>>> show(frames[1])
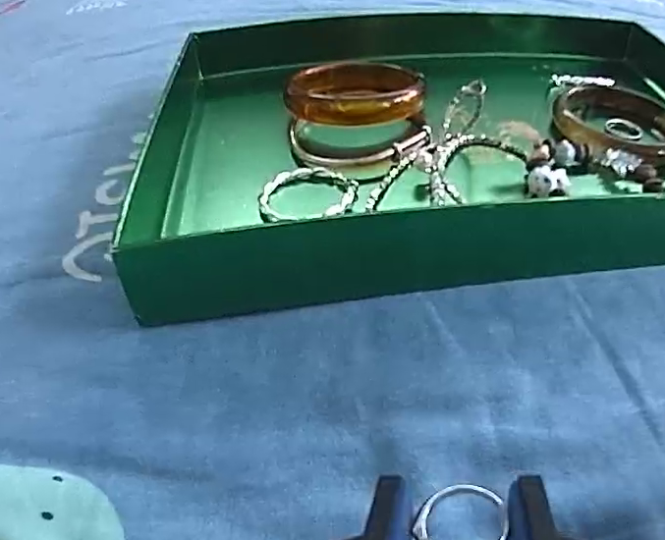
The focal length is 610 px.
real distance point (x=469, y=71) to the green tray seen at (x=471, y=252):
19.7 centimeters
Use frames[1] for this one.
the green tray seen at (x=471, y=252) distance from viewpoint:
20.2 centimeters
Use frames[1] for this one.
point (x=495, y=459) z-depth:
16.1 centimeters
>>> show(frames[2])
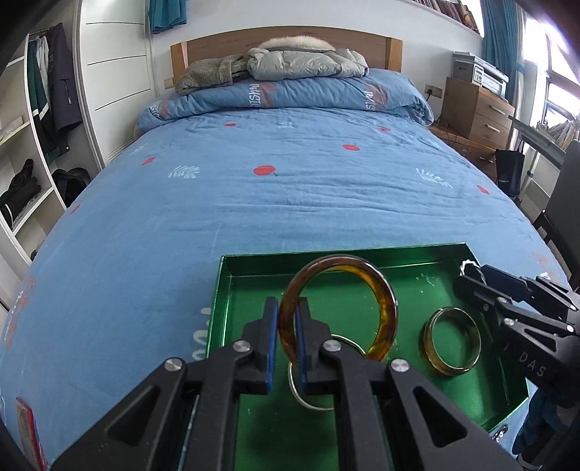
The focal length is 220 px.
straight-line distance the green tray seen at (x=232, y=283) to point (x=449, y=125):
186.5 centimeters
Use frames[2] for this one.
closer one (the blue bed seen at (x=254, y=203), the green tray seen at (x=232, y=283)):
The green tray
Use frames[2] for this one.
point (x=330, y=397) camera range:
14.5 centimeters
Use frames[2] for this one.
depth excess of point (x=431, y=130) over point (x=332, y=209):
71.1 centimeters
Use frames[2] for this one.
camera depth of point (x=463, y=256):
22.0 centimeters
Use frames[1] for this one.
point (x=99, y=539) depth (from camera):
15.4 centimeters
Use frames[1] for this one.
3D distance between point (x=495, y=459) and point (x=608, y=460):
3.4 centimeters
